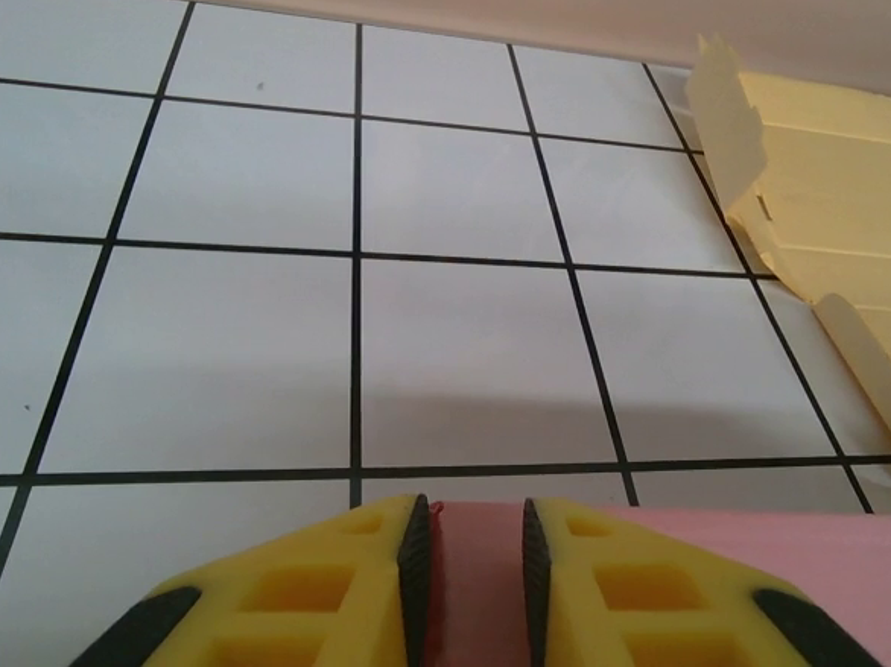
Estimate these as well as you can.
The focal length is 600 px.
Would lining up on the pink sheet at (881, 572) mean heading right? Answer: yes
right of the claw: the yellow cardboard at (837, 177)? Answer: yes
What is the remaining forward travel for the fingers to reach the pink sheet? Answer: roughly 0.6 centimetres
